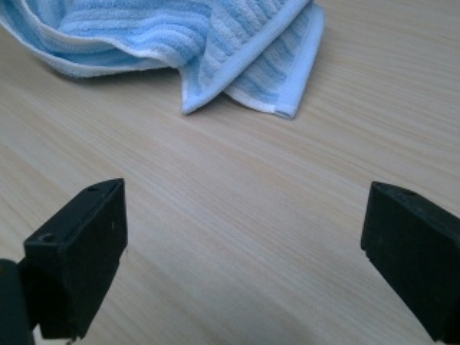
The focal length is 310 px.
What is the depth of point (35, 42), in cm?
20.8
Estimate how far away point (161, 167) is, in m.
0.177
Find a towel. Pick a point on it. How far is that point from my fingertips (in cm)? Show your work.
Where the fingertips would meet: pixel (238, 196), depth ≈ 11.2 cm
Towel: pixel (183, 36), depth ≈ 20.1 cm
Ahead = object depth − fingertip depth = 20.1 − 11.2 = 8.9 cm
Right of the fingertips ≈ -2.8 cm
Down from the fingertips ≈ -9.7 cm
Total distance = √(ahead² + right² + down²) = √(8.9² + (-2.8)² + (-9.7)²) = 13.5 cm
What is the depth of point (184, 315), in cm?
12.7
